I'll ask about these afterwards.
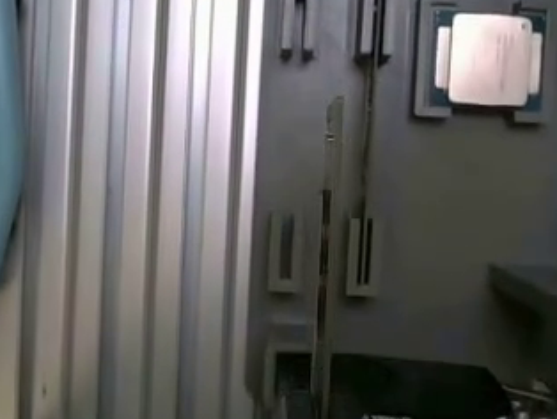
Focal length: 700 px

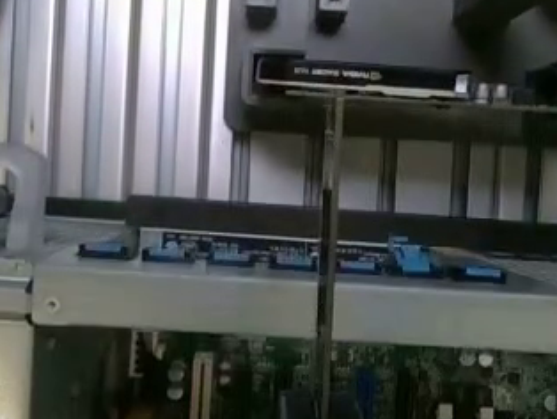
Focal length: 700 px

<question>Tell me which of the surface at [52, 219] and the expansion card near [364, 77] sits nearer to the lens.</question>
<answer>The expansion card near [364, 77].</answer>
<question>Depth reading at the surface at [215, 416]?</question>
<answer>14 inches.</answer>
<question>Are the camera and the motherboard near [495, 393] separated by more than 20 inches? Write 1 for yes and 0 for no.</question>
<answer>0</answer>
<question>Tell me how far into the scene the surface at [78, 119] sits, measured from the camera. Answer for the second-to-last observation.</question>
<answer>14 inches.</answer>
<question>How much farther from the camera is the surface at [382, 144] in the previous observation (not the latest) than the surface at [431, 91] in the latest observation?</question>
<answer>2 inches.</answer>
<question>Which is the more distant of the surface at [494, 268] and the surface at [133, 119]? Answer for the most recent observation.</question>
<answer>The surface at [133, 119].</answer>
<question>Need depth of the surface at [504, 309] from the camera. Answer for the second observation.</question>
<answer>8 inches.</answer>
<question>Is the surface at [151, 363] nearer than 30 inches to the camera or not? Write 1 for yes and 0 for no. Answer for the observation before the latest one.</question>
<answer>1</answer>
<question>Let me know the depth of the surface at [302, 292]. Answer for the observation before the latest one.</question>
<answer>13 inches.</answer>
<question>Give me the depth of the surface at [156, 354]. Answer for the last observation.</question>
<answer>13 inches.</answer>
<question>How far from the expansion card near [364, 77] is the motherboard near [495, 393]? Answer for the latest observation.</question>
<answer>7 inches.</answer>
